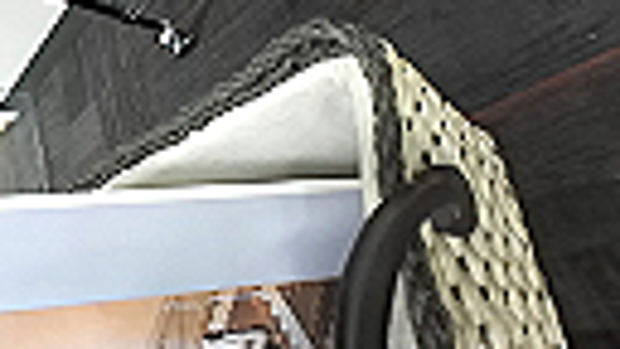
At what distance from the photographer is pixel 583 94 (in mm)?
655

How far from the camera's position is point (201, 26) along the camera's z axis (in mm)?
1136

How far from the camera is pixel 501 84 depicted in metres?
0.716

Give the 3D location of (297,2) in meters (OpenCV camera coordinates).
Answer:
(-0.029, -0.385, 0.950)

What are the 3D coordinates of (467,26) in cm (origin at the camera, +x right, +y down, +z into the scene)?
(26.4, -25.0, 74.6)

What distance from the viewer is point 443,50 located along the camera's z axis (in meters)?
0.769

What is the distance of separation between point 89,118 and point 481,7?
1.327 metres

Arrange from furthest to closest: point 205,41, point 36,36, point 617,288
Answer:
point 36,36 > point 205,41 > point 617,288

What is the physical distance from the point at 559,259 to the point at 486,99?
0.271m

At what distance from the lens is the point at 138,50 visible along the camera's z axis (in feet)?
4.290

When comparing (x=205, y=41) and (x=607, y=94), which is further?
(x=205, y=41)

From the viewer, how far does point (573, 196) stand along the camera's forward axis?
0.660 m

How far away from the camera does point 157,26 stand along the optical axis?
1.072 m

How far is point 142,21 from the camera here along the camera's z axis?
1030 mm

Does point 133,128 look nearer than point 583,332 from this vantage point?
No

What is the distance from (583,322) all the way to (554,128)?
287 mm

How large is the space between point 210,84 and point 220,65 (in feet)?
0.195

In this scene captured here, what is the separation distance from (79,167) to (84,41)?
0.472 meters

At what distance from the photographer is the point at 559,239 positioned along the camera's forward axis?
66.9 centimetres

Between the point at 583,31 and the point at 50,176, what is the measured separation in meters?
1.815

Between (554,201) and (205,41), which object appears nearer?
(554,201)

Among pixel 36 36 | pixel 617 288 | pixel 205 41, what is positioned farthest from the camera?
pixel 36 36

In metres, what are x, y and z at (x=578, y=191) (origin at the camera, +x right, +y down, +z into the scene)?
(0.391, 0.025, 0.657)
